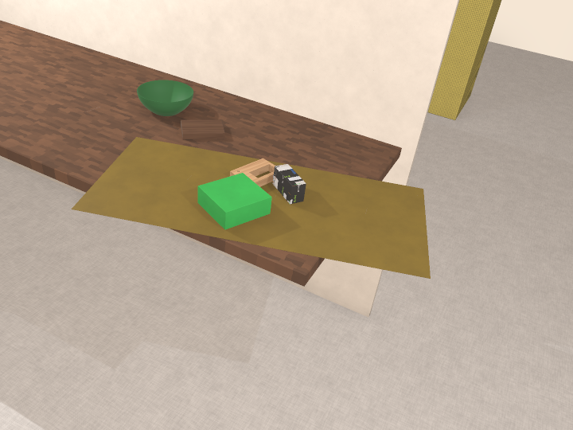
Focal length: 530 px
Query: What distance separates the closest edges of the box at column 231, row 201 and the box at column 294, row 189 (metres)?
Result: 0.055
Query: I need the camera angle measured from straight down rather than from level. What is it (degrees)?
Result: 55
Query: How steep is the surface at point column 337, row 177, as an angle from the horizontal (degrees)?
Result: 0
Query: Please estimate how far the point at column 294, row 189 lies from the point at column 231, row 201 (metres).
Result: 0.140
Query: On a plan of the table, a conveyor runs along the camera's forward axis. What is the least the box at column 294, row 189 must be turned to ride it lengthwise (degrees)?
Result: 32
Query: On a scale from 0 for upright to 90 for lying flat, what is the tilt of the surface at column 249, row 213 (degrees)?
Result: 0
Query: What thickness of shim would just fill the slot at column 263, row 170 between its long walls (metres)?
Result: 0.028
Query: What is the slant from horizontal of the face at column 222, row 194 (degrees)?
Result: 0
